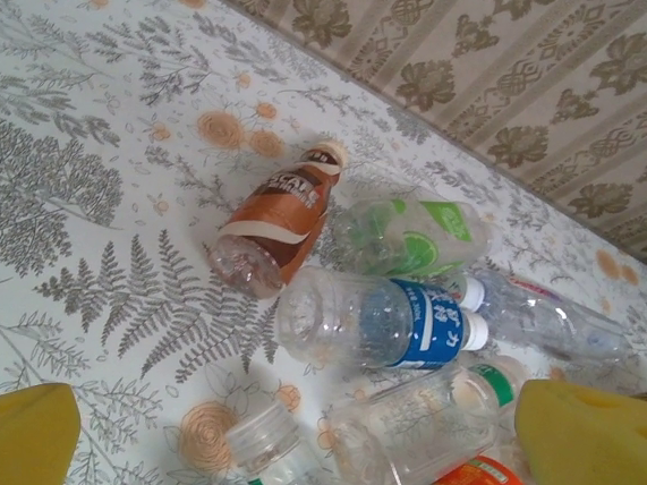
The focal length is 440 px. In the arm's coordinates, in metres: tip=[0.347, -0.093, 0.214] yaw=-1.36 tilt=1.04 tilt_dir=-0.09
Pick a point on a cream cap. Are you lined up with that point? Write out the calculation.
Cream cap: pixel (329, 150)
Spot straight below the gripper: (140, 457)
Gap right in the image ~ 0.112 m
Gap up in the image ~ 0.230 m
Image right, in the arm's axes = (cos(yaw), sin(yaw)) = (cos(-1.36), sin(-1.36)) = (0.209, -0.978)
Image up, in the arm's axes = (-sin(yaw), cos(yaw)) = (0.978, 0.209)
Move = gap right * image right + gap up * image up = 0.112 * (0.209, -0.978) + 0.230 * (0.978, 0.209) = (0.248, -0.061) m
New position = tip + move = (0.347, -0.093) + (0.248, -0.061) = (0.595, -0.154) m
Length of the move = sqrt(0.248**2 + (-0.061)**2) = 0.255 m
Lined up (within 0.02 m)? 0.255 >= 0.02, so no
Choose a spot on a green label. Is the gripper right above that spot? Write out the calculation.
Green label: pixel (415, 235)
Spot straight below the gripper: (140, 457)
Gap right in the image ~ 0.171 m
Gap up in the image ~ 0.152 m
Image right, in the arm's axes = (cos(yaw), sin(yaw)) = (cos(-1.36), sin(-1.36)) = (0.209, -0.978)
Image up, in the arm's axes = (-sin(yaw), cos(yaw)) = (0.978, 0.209)
Move = gap right * image right + gap up * image up = 0.171 * (0.209, -0.978) + 0.152 * (0.978, 0.209) = (0.184, -0.135) m
New position = tip + move = (0.347, -0.093) + (0.184, -0.135) = (0.531, -0.228) m
Length of the move = sqrt(0.184**2 + (-0.135)**2) = 0.228 m
Lined up (within 0.02 m)? 0.228 >= 0.02, so no
